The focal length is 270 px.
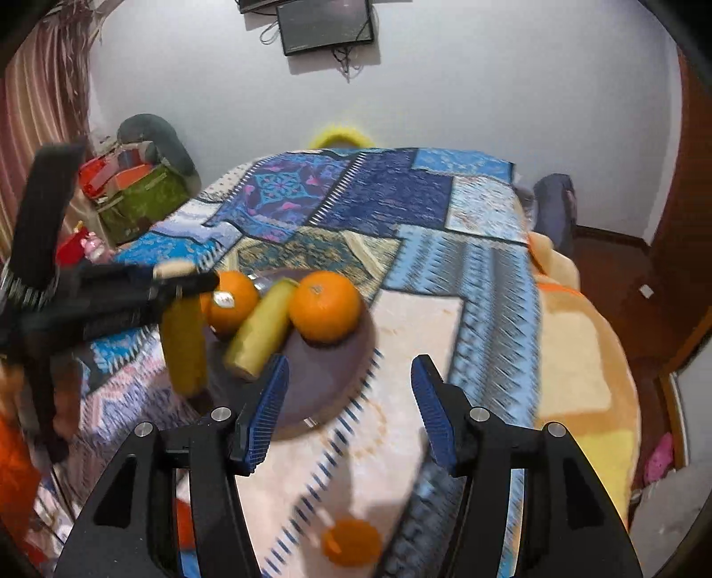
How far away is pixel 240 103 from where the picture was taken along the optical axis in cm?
105.7

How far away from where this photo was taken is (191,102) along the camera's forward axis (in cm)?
103.8

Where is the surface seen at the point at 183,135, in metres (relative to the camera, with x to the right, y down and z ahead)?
(-0.950, -0.919, 1.186)

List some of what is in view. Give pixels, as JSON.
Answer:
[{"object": "small orange", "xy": [352, 543]}]

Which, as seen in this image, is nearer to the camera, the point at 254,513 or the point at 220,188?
the point at 254,513

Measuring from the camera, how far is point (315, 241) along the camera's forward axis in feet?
1.270

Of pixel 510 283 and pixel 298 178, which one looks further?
pixel 298 178

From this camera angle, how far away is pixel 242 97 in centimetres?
103.2

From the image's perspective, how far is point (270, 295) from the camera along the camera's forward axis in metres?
0.258

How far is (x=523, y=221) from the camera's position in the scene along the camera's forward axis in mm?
365

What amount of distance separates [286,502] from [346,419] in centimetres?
8.2

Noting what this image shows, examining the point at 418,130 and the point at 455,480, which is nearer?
the point at 455,480

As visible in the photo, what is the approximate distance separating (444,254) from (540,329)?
0.512 ft

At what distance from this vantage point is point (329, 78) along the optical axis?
37.15 inches

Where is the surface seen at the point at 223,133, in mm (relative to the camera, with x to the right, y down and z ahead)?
(-666, -861, 1179)

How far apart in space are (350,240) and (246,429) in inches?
13.18

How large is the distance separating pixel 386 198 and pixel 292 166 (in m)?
0.234

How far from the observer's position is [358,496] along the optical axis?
0.512ft
